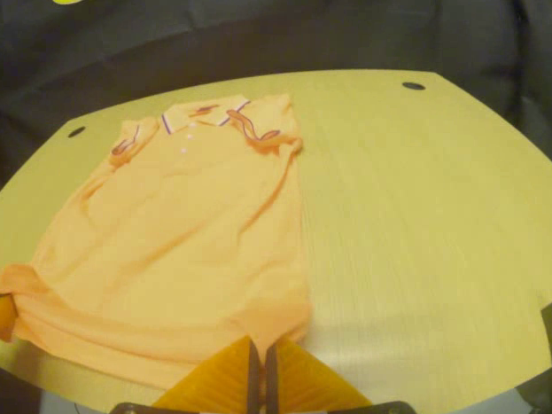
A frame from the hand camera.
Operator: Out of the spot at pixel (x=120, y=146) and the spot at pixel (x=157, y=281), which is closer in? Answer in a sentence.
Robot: The spot at pixel (x=157, y=281) is in front.
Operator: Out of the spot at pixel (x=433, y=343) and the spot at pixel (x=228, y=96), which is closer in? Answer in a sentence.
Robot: The spot at pixel (x=433, y=343) is in front.
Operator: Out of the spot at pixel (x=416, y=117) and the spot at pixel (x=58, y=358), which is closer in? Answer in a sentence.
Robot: The spot at pixel (x=58, y=358) is in front.
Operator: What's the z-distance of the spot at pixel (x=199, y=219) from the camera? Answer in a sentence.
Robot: The camera is 11.5 in from the spot at pixel (x=199, y=219).
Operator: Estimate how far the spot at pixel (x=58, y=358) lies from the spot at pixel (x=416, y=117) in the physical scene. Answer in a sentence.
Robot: I get 24.1 in.
